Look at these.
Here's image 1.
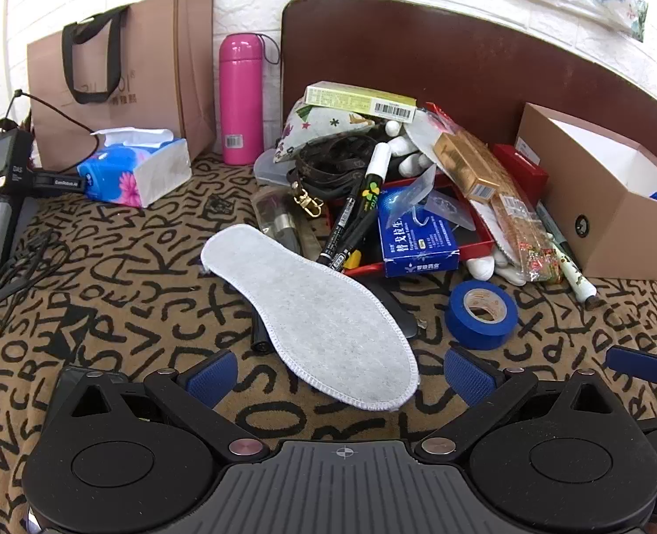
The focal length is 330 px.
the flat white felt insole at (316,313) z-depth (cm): 22
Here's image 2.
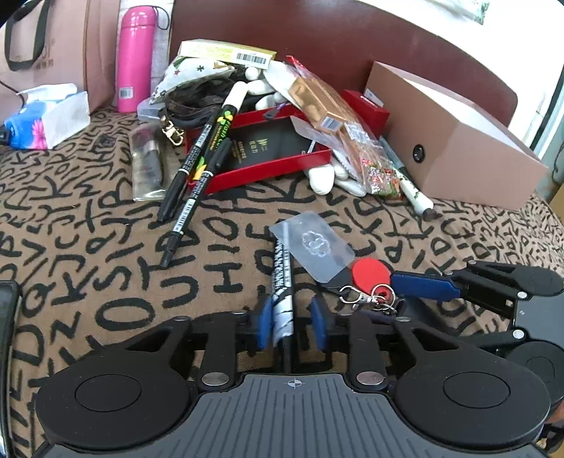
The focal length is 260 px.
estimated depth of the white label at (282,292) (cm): 15
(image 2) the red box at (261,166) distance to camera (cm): 23
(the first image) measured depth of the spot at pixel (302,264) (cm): 25
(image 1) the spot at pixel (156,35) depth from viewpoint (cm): 30
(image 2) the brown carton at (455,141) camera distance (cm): 25
